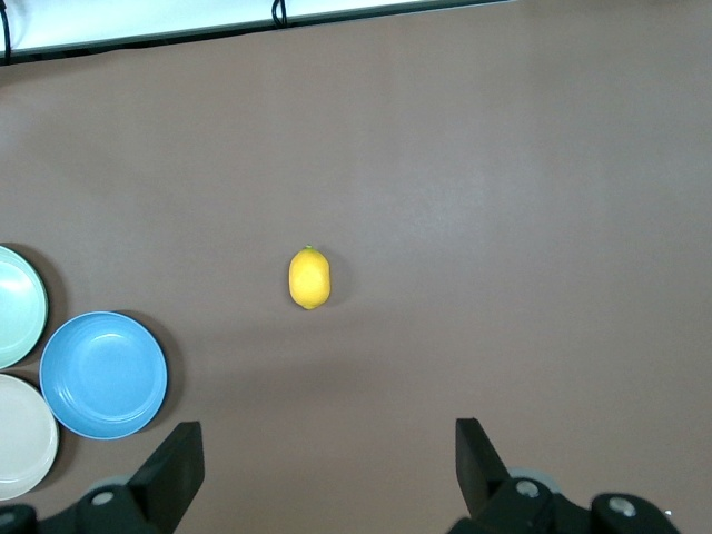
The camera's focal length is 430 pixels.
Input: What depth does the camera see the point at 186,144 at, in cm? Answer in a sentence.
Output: Measured from the camera, the point at 186,144 is 66.6 cm away.
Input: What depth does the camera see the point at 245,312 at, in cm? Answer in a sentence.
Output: Measured from the camera, the point at 245,312 is 67.2 cm away.
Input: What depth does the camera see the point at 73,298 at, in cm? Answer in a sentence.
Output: Measured from the camera, the point at 73,298 is 68.1 cm away.
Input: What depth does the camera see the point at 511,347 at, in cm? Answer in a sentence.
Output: Measured from the camera, the point at 511,347 is 65.8 cm away.
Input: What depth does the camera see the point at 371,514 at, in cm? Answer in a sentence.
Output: Measured from the camera, the point at 371,514 is 67.5 cm away.
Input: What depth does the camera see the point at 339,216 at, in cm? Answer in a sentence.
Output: Measured from the camera, the point at 339,216 is 66.1 cm away.
